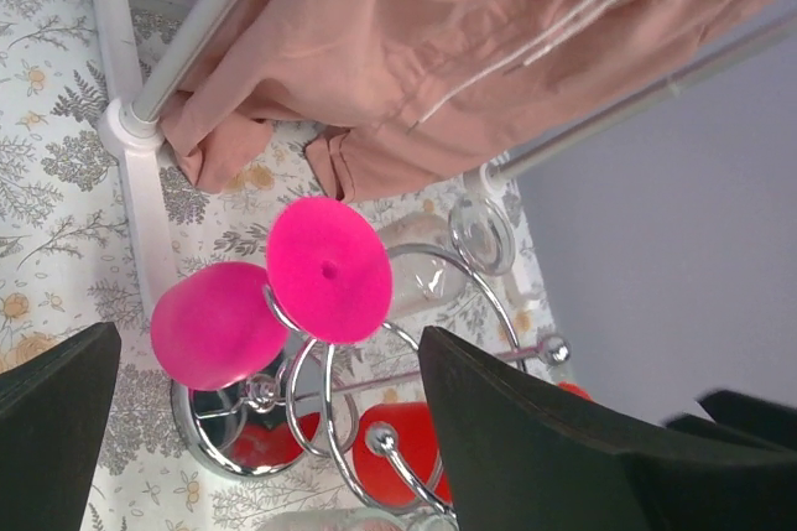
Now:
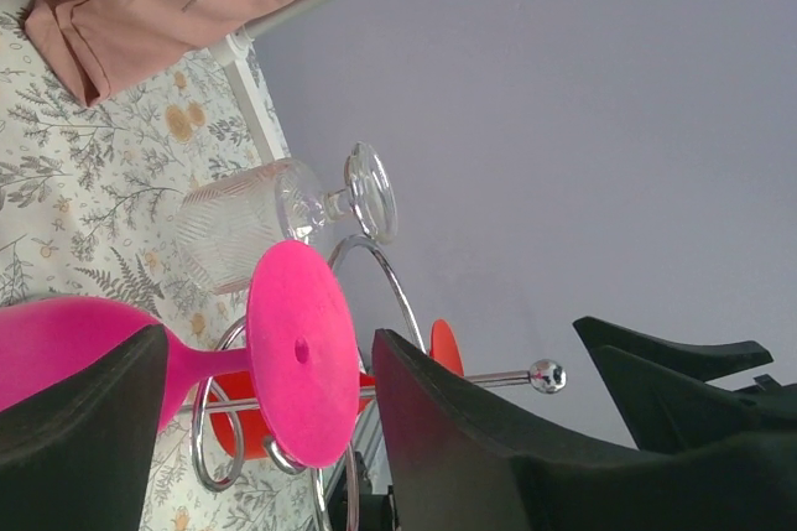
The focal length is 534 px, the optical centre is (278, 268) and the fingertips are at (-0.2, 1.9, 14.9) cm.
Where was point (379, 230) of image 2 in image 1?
[482, 260]
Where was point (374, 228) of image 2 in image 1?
[475, 256]
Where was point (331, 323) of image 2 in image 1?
[363, 256]
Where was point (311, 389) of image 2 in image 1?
[334, 294]
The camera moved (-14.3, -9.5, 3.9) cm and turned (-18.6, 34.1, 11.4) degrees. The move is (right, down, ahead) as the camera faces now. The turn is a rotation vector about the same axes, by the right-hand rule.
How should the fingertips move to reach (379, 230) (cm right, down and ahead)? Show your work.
In image 1: (482, 260)
Lens distortion: small
Without the rotation = (482, 260) rotated by (18.6, -34.1, -11.4) degrees = (130, 70)
Parallax in x = 130 − 379 = -249 px
Pixels from centre = 130 − 278 = -148 px
Depth = (focal length × move right − pixels from centre × move ahead) / parallax = (534 × (-14.3) − (-148) × 3.9) / (-249) = (-7636.2 − (-577.2)) / (-249) = -7059 / (-249) = 28.3 cm
Right of the camera = (x − centre x) × depth / focal length = (379 − 278) × 28.3 / 534 = 5.4 cm
Down from the camera = (y − centre y) × depth / focal length = (230 − 268) × 28.3 / 534 = -2.0 cm
From the fingertips = (right, down, depth) − fingertips = (5.4, -2.0, 28.3) − (-0.2, 1.9, 14.9) = (5.6, -3.9, 13.4) cm
If I closed now, would that point be between the fingertips? no
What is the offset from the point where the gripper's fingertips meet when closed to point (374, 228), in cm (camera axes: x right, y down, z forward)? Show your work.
In image 1: (475, 256)
Lens distortion: small
Without the rotation = (475, 256) rotated by (18.6, -34.1, -11.4) degrees = (122, 66)
Parallax in x = 122 − 374 = -252 px
Pixels from centre = 122 − 278 = -156 px
Depth = (focal length × move right − pixels from centre × move ahead) / parallax = (534 × (-14.3) − (-156) × 3.9) / (-252) = (-7636.2 − (-608.4)) / (-252) = -7027.8 / (-252) = 27.9 cm
Right of the camera = (x − centre x) × depth / focal length = (374 − 278) × 27.9 / 534 = 5.0 cm
Down from the camera = (y − centre y) × depth / focal length = (228 − 268) × 27.9 / 534 = -2.1 cm
From the fingertips = (right, down, depth) − fingertips = (5.0, -2.1, 27.9) − (-0.2, 1.9, 14.9) = (5.2, -4.0, 13.0) cm
If I closed now, would that point be between the fingertips? no
